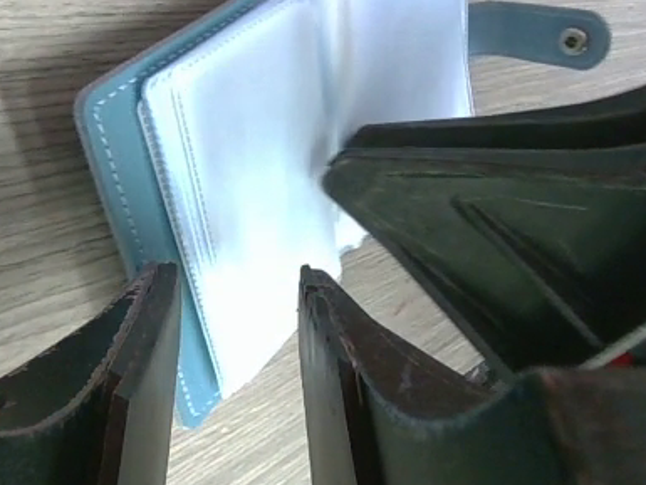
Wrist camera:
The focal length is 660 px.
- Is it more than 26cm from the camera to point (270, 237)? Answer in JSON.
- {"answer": false}
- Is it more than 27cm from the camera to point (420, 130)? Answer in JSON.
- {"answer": false}
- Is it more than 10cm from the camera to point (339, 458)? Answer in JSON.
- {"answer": false}
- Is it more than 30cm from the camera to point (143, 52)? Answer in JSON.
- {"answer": false}
